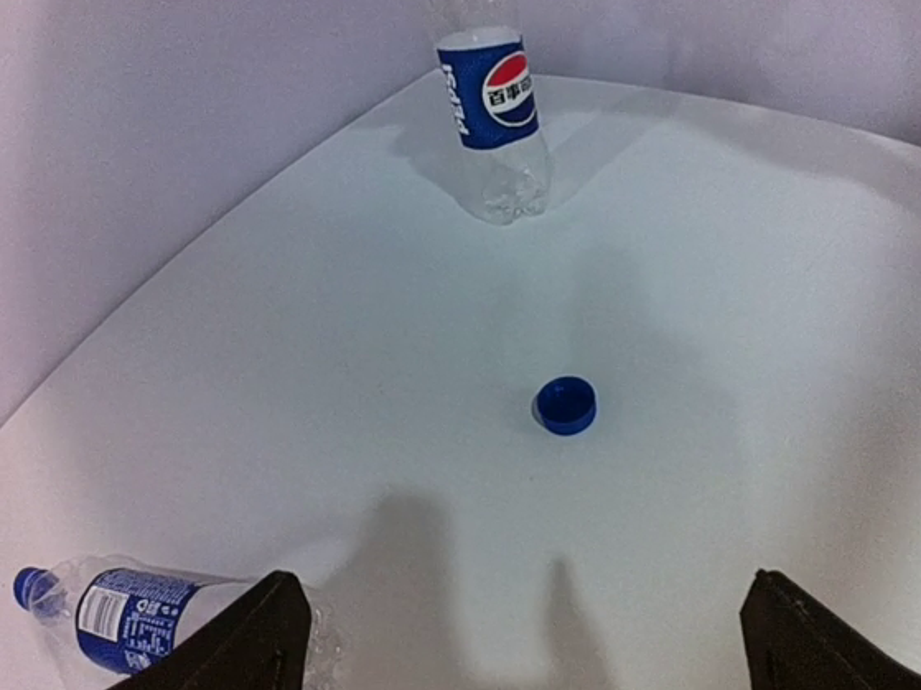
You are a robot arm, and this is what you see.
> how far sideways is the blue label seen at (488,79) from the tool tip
2.4 centimetres left
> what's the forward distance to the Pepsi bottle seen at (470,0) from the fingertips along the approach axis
29.9 centimetres
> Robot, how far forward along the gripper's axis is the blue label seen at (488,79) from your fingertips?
30.6 centimetres
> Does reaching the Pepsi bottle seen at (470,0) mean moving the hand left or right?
left
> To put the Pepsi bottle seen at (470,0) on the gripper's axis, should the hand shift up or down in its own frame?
up
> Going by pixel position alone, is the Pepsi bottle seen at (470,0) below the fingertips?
no
